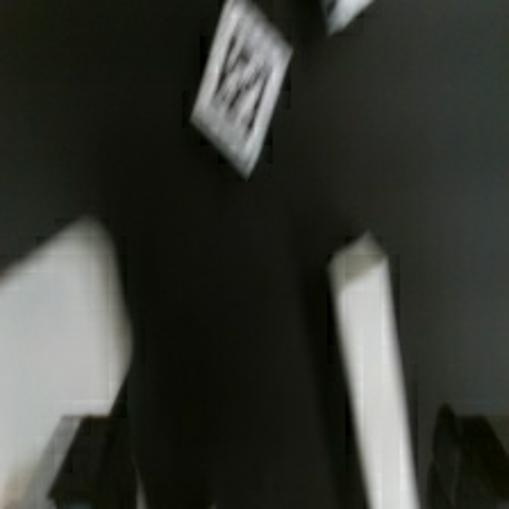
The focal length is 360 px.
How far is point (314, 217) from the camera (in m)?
0.199
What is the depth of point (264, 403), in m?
0.215
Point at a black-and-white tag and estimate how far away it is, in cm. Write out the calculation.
Location: (248, 62)
Edges: (205, 76), (275, 97)
Span in pixels = sqrt((275 - 205)^2 + (97 - 76)^2) = 73 px
True span ≈ 3.1 cm
Distance from the camera = focal length * true span / span in pixels = 360 * 3.1 / 73 = 15.3 cm
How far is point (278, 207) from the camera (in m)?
0.198
